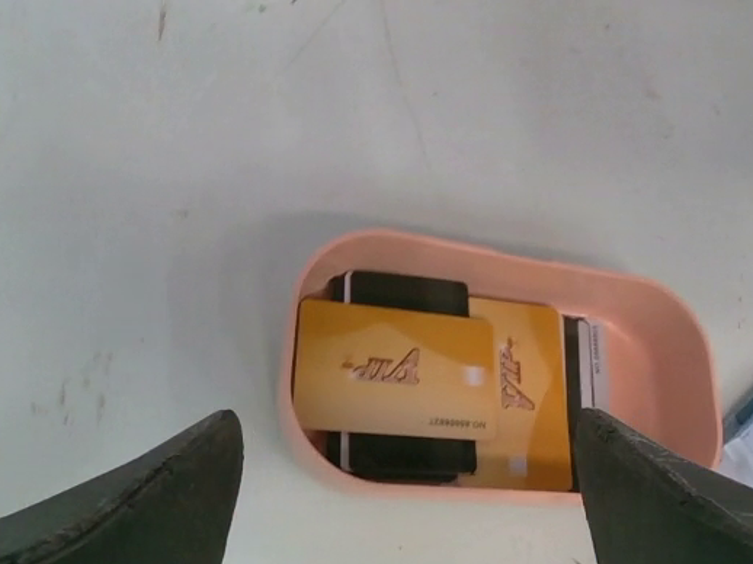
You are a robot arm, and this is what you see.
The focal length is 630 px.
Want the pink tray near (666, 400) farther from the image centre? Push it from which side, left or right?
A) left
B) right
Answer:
A)
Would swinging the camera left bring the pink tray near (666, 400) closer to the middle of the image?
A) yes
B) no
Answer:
B)
